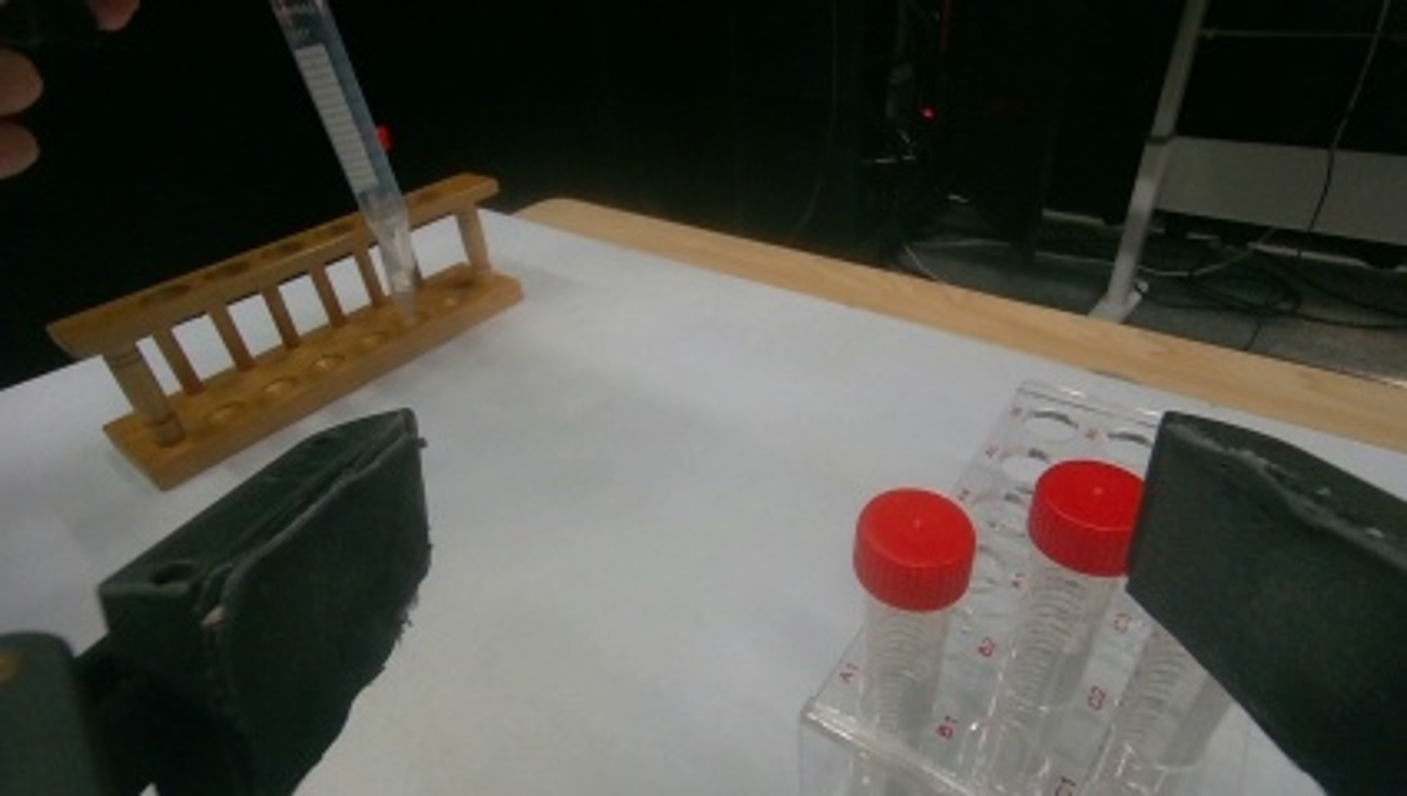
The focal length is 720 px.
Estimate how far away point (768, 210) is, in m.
1.684
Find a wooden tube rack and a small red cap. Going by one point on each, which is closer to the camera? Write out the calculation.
Wooden tube rack: at (187, 426), depth ≈ 37.9 cm
Small red cap: at (917, 538), depth ≈ 12.5 cm
Comparison: 12.5 < 37.9
Closer to the camera: small red cap
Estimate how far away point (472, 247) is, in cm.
48.1
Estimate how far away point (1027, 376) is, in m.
0.380
